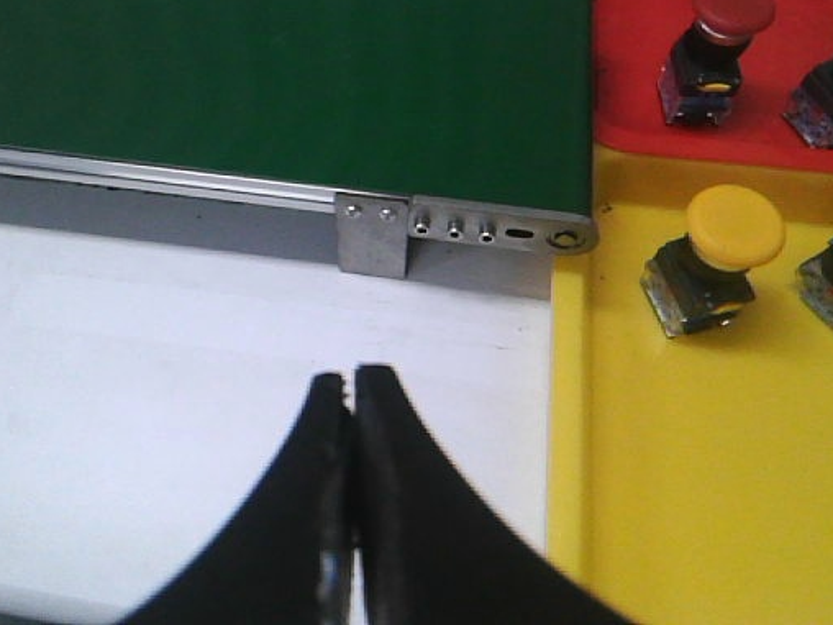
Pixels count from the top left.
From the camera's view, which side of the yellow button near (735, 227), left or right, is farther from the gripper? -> right
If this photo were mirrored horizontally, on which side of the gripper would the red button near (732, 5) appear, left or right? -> left
